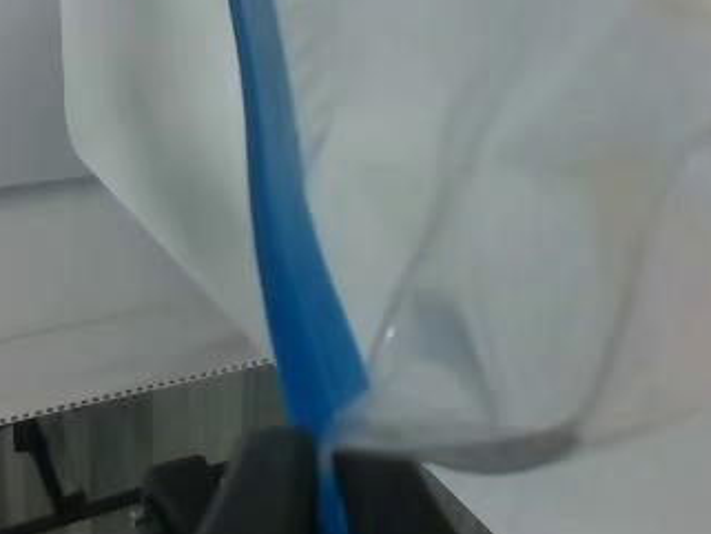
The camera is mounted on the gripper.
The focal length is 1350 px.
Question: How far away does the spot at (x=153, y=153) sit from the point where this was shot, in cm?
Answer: 73.1 centimetres

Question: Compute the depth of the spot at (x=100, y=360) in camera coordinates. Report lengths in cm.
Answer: 143.7 centimetres

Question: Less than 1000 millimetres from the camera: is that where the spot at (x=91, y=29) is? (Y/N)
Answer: Y

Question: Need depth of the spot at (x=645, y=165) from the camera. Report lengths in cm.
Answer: 34.8 centimetres

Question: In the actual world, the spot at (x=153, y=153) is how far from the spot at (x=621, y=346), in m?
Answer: 0.411 metres

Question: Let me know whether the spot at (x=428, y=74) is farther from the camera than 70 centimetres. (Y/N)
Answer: N

